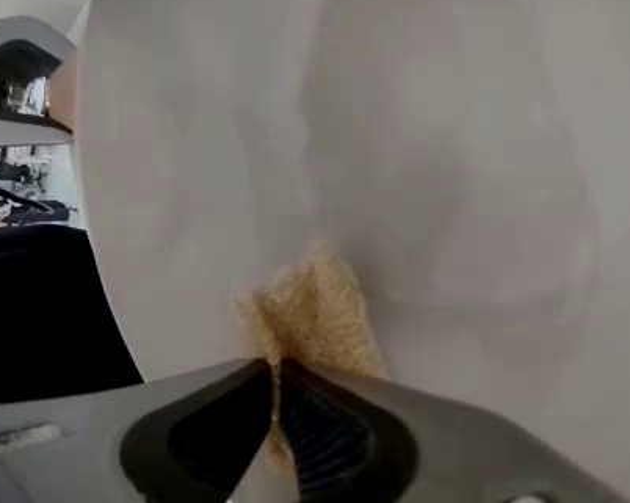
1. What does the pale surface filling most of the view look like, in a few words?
Smooth with faint smudges or streaks
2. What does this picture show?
A gripper with dark fingertips holds a tan, spongy-looking piece against a large, pale, smooth surface, with a cluttered room partly visible at the left edge.
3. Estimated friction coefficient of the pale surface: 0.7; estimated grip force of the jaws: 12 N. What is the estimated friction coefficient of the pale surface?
The estimated friction coefficient of the pale surface is 0.7.
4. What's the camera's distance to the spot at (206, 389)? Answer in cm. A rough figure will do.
7
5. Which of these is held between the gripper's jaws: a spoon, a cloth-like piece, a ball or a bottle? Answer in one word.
Cloth
